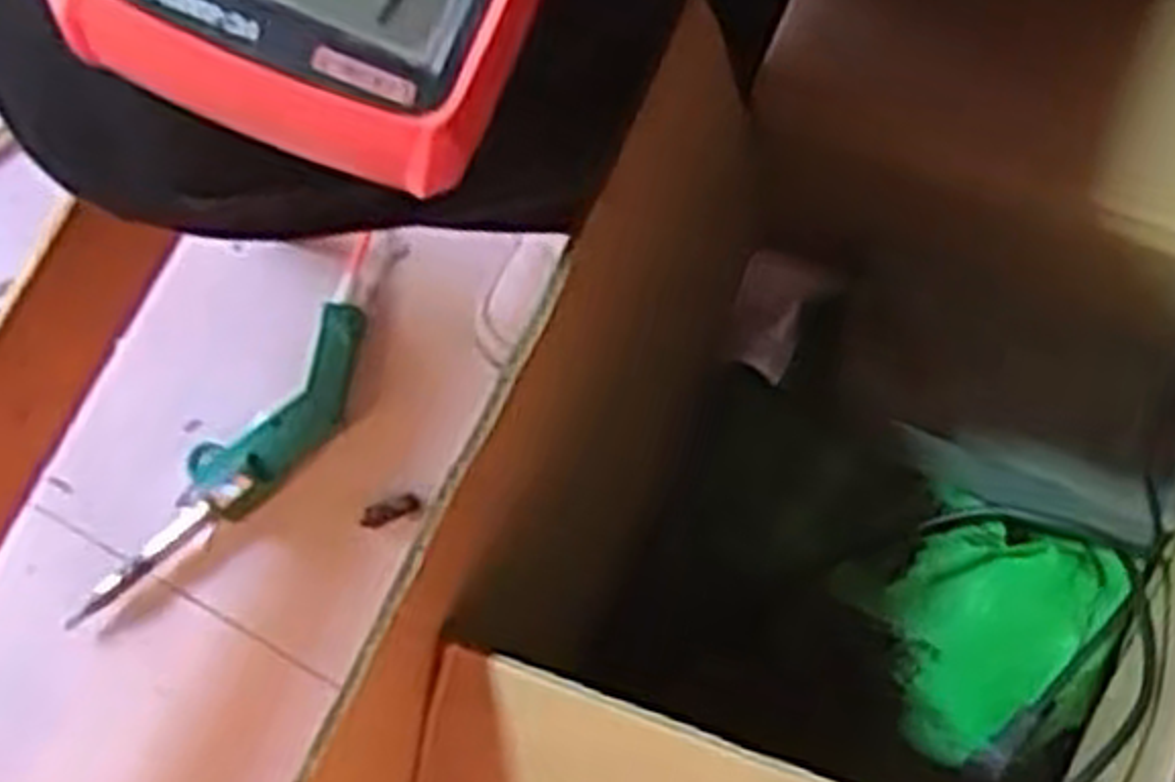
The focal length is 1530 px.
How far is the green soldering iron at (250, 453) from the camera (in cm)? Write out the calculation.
Opposite edges: (380, 242), (71, 630)
Physical span across the view ≈ 27.6 cm
Span in the image = √((380 − 71)² + (630 − 242)²) = 496 px
Distance from the camera = focal length × physical span ÷ span in the image = 1530 × 27.6 ÷ 496 = 85.1 cm
